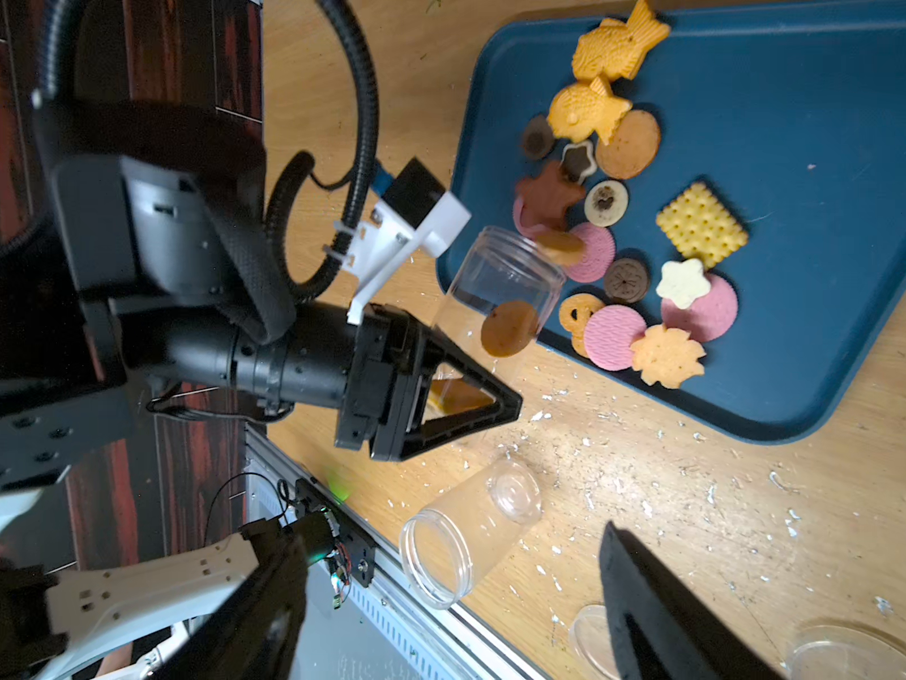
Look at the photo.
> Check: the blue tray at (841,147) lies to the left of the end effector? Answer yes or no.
No.
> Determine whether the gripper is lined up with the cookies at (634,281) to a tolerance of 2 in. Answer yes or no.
No.
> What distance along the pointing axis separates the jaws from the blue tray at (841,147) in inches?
6.4 in.
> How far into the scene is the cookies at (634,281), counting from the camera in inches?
10.5 in.
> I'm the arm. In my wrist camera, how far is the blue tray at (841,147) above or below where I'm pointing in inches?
Up by 3.2 in.
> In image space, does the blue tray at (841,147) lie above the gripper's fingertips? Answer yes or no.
Yes.
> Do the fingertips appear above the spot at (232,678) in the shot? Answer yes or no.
Yes.
